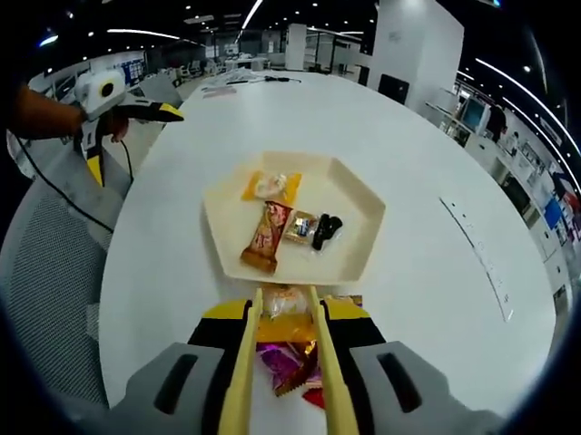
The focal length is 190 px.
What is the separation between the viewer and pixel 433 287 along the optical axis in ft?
0.590

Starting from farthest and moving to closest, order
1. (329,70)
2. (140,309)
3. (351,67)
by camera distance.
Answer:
1. (329,70)
2. (351,67)
3. (140,309)

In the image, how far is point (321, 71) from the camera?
190.61 inches

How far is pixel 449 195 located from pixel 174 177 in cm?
55.3

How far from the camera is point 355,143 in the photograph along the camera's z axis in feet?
1.294

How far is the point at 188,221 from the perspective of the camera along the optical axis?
0.228m

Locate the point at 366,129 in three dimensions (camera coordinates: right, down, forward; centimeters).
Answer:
(22.1, -25.4, 46.9)

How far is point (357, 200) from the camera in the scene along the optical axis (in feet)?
0.813

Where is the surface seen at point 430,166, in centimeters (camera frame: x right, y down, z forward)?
(36.5, -13.4, 37.9)

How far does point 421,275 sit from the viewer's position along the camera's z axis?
0.628 feet

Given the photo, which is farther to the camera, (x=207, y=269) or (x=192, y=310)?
(x=207, y=269)

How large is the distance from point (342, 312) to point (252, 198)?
191 mm

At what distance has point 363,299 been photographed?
175mm

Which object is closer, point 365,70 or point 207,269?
point 207,269

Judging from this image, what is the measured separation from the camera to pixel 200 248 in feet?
0.670

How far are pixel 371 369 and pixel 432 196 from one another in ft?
1.216

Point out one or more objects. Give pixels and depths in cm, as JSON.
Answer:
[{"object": "tray", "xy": [363, 217], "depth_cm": 23.5}, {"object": "white tabletop", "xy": [436, 164], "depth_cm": 39.2}, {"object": "pale wrapped snack", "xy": [283, 301], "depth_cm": 14.7}]
